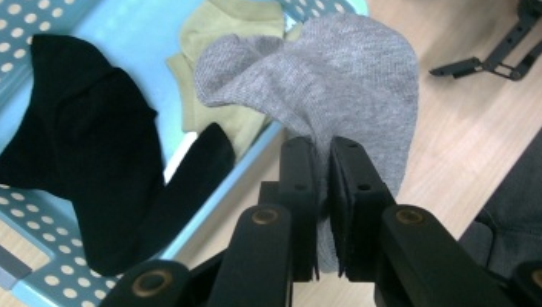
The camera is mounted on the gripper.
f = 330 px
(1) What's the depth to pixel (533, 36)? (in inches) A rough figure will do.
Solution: About 12 in
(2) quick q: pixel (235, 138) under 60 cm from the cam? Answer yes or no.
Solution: Yes
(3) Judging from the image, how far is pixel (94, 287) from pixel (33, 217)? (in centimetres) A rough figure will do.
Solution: About 8 cm
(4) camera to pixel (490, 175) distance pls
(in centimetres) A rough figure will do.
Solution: About 31 cm
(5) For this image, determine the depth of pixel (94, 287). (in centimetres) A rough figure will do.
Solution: About 26 cm
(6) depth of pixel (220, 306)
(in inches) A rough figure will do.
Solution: About 2 in
